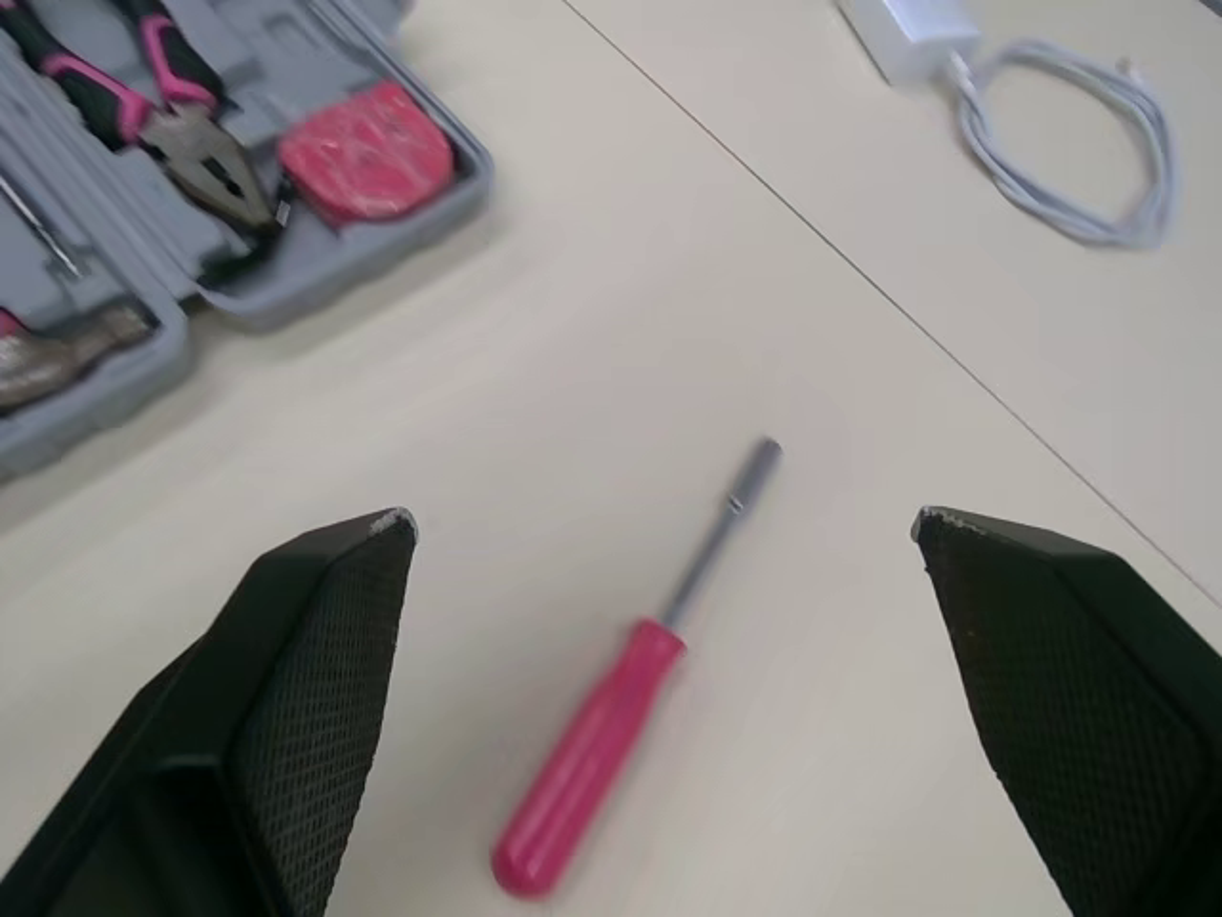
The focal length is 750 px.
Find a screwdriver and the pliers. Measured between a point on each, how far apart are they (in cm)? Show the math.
Screwdriver: at (548, 822), depth ≈ 20.7 cm
Pliers: at (180, 132), depth ≈ 26.7 cm
Gap in the image plane ≈ 25.8 cm
Depth gap = 26.7 − 20.7 = 6.0 cm
Distance = √(gap in the image plane² + depth gap²) = √(25.8² + 6.0²) = 26.5 cm
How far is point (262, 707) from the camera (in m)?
0.060
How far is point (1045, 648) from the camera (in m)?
0.074
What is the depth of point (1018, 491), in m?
0.305
